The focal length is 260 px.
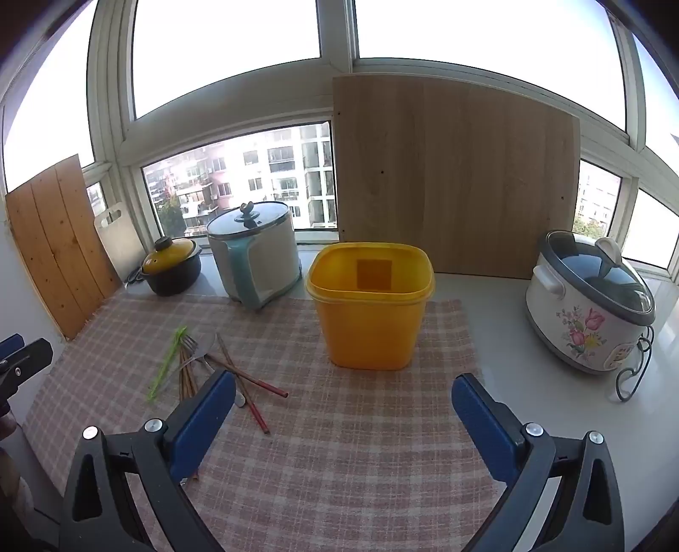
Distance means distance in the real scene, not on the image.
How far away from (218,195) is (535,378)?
2.760 feet

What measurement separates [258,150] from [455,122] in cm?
46.1

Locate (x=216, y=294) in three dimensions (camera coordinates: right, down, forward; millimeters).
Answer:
(-272, -3, 524)

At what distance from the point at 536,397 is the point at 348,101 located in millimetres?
593

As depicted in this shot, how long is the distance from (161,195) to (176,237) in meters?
0.164

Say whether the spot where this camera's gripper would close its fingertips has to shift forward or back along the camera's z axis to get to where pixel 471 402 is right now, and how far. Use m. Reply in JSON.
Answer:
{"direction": "back", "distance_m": 0.044}

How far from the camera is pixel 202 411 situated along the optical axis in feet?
0.250

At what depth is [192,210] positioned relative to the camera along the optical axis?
26.94 inches

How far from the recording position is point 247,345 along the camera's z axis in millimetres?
402

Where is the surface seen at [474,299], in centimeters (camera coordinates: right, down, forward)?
(25.6, 0.9, 45.7)

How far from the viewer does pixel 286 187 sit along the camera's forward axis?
619 mm

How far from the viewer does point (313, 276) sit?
308 millimetres

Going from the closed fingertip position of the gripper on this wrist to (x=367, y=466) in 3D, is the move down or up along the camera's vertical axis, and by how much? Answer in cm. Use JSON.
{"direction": "down", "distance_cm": 15.4}

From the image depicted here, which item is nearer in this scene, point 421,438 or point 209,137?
point 421,438

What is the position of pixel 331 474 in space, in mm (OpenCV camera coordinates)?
(-11, 197, 239)

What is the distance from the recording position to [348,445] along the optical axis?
0.268 meters

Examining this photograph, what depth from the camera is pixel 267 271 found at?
0.449 meters

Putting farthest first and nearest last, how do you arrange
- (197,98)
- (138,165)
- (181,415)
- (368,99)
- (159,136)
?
1. (138,165)
2. (159,136)
3. (197,98)
4. (368,99)
5. (181,415)

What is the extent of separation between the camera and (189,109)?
43.5cm

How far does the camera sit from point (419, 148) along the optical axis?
42.0cm

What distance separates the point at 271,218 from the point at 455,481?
0.477m

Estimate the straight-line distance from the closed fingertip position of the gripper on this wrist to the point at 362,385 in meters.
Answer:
0.223

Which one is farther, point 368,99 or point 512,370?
point 368,99

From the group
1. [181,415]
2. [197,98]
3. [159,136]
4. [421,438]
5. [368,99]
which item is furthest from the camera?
[159,136]

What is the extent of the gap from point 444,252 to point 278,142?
464mm

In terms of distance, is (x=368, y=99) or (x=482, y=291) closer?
(x=368, y=99)

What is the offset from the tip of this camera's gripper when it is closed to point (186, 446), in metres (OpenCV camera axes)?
(-0.051, 0.012, -0.066)
